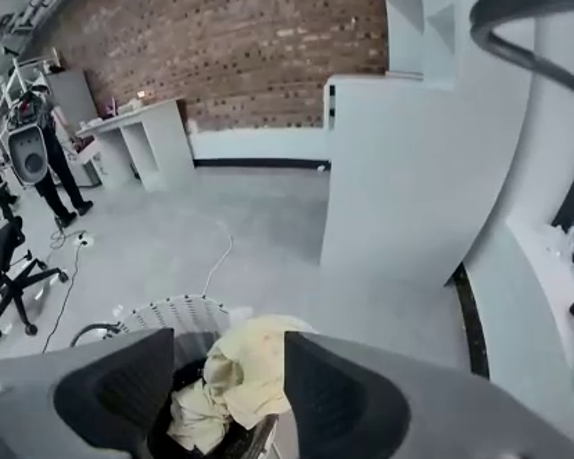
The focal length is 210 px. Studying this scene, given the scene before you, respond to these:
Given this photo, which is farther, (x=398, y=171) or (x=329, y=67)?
(x=329, y=67)

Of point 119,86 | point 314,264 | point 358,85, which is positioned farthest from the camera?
point 119,86

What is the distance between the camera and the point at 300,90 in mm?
1461

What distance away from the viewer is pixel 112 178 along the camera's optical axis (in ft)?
5.71

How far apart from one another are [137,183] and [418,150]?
2.26 metres

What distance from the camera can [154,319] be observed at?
0.40 metres

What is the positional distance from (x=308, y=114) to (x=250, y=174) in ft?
2.23

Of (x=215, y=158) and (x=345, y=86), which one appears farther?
(x=215, y=158)

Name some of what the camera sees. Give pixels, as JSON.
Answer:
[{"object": "garment", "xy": [248, 368]}]

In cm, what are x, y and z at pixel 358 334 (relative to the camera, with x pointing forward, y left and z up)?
(74.8, -27.8, -38.2)

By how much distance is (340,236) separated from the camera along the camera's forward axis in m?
0.86

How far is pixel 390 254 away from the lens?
84.9 cm

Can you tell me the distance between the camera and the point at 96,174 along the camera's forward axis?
5.965 feet

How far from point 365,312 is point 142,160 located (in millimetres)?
1950

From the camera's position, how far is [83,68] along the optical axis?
1339 mm

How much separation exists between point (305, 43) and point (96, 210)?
2.24 m

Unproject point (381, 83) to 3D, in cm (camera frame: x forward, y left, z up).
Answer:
(50.3, -27.1, 37.8)

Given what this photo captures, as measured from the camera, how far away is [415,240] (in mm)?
779
